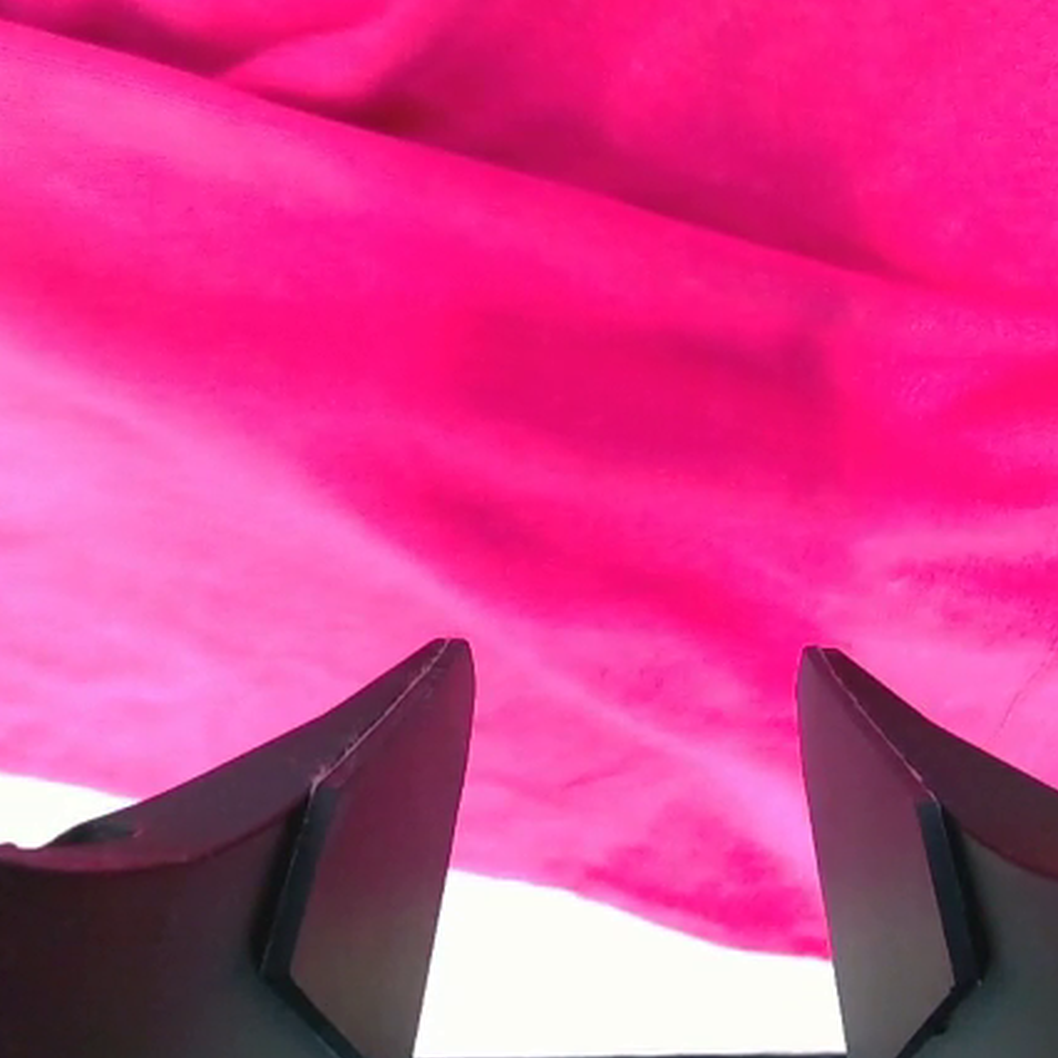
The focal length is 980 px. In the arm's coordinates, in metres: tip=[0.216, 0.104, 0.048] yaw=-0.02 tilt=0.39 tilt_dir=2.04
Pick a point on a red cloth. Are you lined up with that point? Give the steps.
Red cloth: pixel (646, 324)
Spot straight below the gripper: (666, 557)
Offset right in the picture ≈ -0.004 m
Offset up in the picture ≈ 0.043 m
Picture right, in the arm's axes = (cos(yaw), sin(yaw)) = (cos(-0.02), sin(-0.02)) = (1.000, -0.020)
Picture up, in the arm's axes = (-sin(yaw), cos(yaw)) = (0.020, 1.000)
Move = offset right × picture right + offset up × picture up = -0.004 × (1.000, -0.020) + 0.043 × (0.020, 1.000) = (-0.003, 0.043) m
Target = tip + move = (0.216, 0.104) + (-0.003, 0.043) = (0.213, 0.147) m
Length of the move = √((-0.003)² + 0.043²) = 0.043 m
Lined up (within 0.02 m)? 0.043 ≥ 0.02, so no
